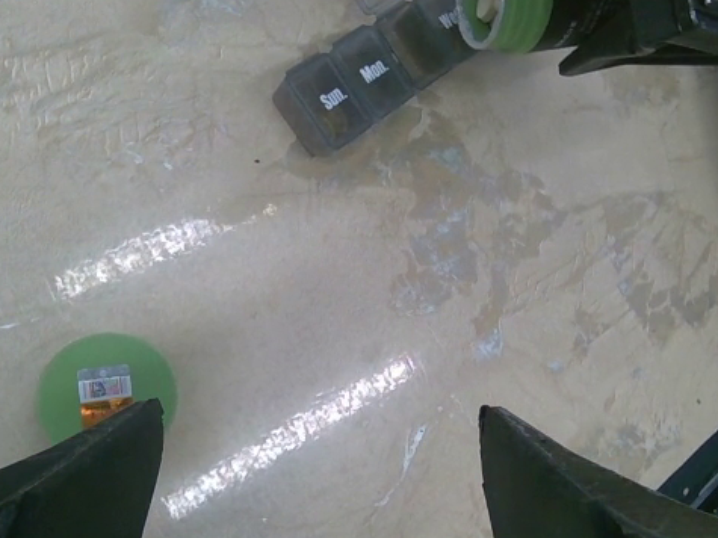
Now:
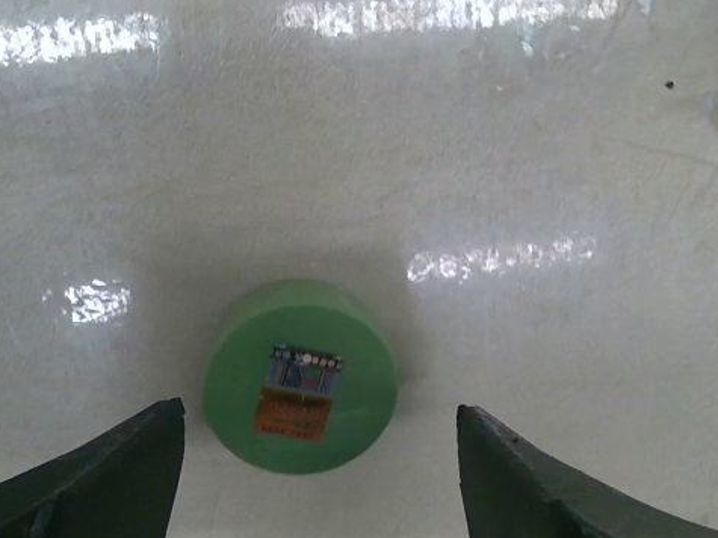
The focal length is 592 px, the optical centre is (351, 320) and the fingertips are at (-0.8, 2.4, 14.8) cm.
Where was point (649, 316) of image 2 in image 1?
[320, 287]
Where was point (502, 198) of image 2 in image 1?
[194, 249]
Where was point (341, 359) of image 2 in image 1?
[128, 366]
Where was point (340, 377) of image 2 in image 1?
[131, 377]
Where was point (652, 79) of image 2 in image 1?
[246, 161]
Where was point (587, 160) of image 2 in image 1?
[233, 212]
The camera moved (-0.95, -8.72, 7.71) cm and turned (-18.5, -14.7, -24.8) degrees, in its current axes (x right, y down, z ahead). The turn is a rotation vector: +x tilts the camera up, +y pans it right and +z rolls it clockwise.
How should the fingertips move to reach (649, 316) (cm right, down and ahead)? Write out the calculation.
Match in image 1: (320, 287)
Lens distortion: small
With the camera's turn undone = (320, 287) rotated by (18.5, 14.7, 24.8) degrees = (536, 110)
Parallax in y = 110 - 316 = -206 px
Pixels from centre = 110 - 320 = -210 px
Depth = (focal length × move down - pixels from centre × move ahead) / parallax = (592 × (-8.72) - (-210) × 7.71) / (-206) = (-5162.24 - (-1619.1)) / (-206) = -3543.14 / (-206) = 17.2 cm
Right of the camera = (x - centre x) × depth / focal length = (649 - 351) × 17.2 / 592 = 8.7 cm
Down from the camera = (y - centre y) × depth / focal length = (316 - 320) × 17.2 / 592 = -0.1 cm
Offset = (right, down, depth) - fingertips = (8.7, -0.1, 17.2) - (-0.8, 2.4, 14.8) = (9.5, -2.5, 2.4) cm
Would the fingertips close on that exact spot? no
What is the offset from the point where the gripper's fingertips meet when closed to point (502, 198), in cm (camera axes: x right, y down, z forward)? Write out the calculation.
Match in image 1: (194, 249)
Lens distortion: small
With the camera's turn undone = (194, 249) rotated by (18.5, 14.7, 24.8) degrees = (429, 17)
Parallax in y = 17 - 198 = -181 px
Pixels from centre = 17 - 320 = -303 px
Depth = (focal length × move down - pixels from centre × move ahead) / parallax = (592 × (-8.72) - (-303) × 7.71) / (-181) = (-5162.24 - (-2336.13)) / (-181) = -2826.11 / (-181) = 15.6 cm
Right of the camera = (x - centre x) × depth / focal length = (502 - 351) × 15.6 / 592 = 4.0 cm
Down from the camera = (y - centre y) × depth / focal length = (198 - 320) × 15.6 / 592 = -3.2 cm
Offset = (right, down, depth) - fingertips = (4.0, -3.2, 15.6) - (-0.8, 2.4, 14.8) = (4.8, -5.6, 0.8) cm
Would the fingertips close on that exact spot? no
